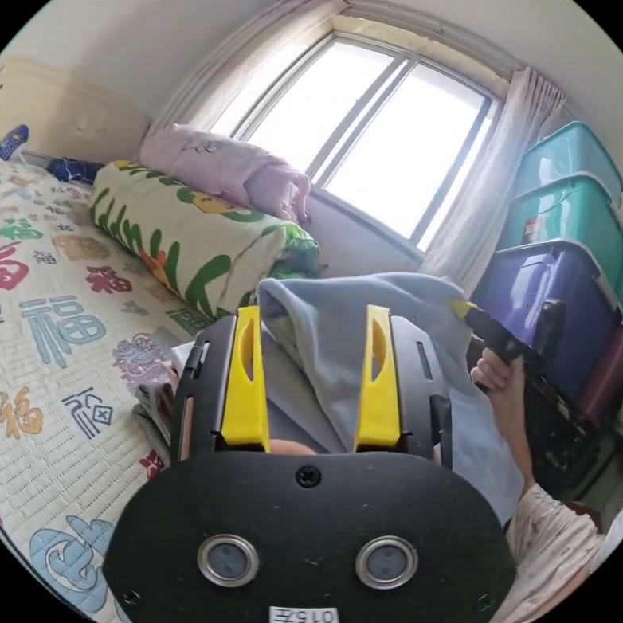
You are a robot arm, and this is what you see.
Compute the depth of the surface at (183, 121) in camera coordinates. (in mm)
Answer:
918 mm.
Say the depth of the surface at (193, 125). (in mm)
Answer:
917 mm.
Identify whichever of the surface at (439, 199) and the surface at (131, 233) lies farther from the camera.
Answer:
The surface at (439, 199).
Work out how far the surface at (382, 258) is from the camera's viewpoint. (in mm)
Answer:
1011 mm.
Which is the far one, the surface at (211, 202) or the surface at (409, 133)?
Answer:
The surface at (409, 133).
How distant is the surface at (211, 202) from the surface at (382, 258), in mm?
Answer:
773 mm.
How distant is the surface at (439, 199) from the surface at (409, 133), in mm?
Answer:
492 mm.
